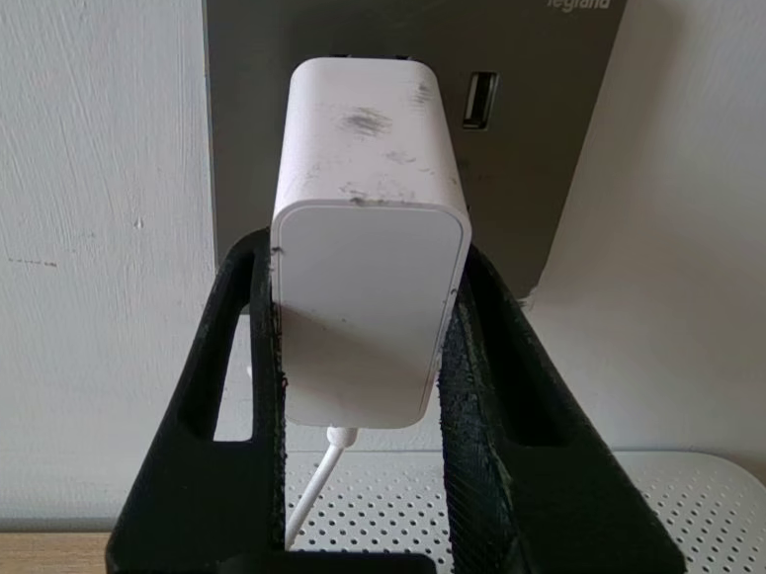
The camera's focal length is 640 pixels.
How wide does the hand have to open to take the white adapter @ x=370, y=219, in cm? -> Maybe 3.1 cm.
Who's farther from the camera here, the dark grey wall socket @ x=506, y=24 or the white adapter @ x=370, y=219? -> The dark grey wall socket.
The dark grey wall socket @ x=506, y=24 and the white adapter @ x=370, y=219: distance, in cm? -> It comes to 6.6 cm.
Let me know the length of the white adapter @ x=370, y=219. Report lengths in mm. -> Roughly 75 mm.
